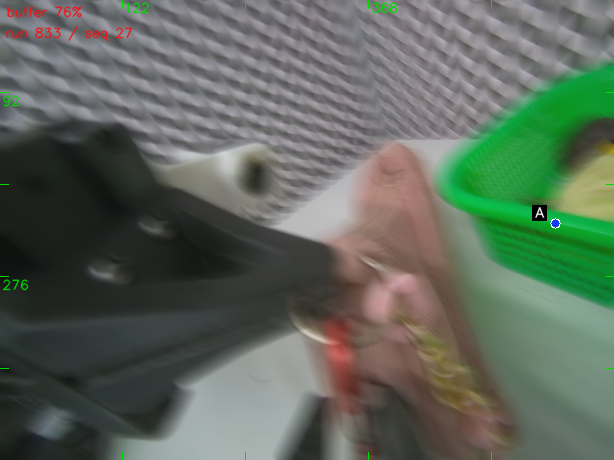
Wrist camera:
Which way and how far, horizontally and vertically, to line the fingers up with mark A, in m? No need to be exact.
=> The move is 0.14m right and 0.02m up.
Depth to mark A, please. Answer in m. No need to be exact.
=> Around 0.17m.
